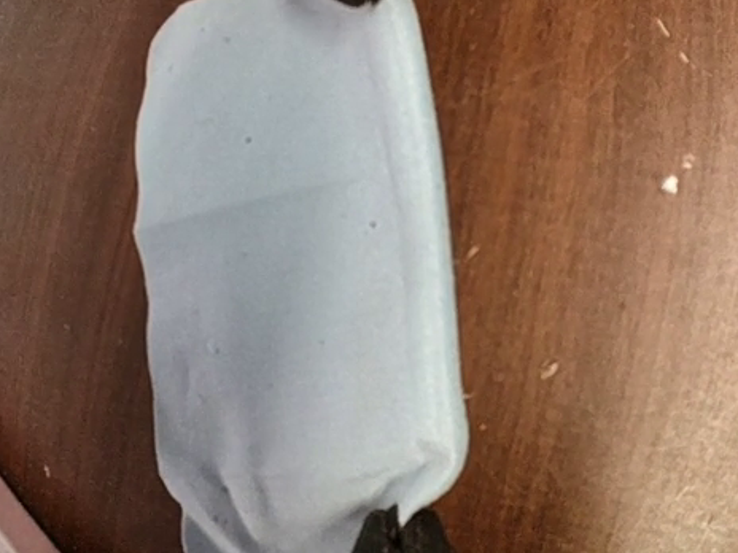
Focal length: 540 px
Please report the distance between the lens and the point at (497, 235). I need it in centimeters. around 9.6 cm
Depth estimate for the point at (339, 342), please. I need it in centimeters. around 9.9 cm
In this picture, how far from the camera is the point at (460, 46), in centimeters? around 9.9 cm
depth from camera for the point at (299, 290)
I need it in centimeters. around 10.2 cm
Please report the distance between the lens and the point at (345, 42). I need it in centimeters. around 10.2 cm
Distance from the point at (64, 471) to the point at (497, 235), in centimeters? around 12.5 cm
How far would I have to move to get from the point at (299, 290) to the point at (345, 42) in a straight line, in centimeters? around 5.1 cm
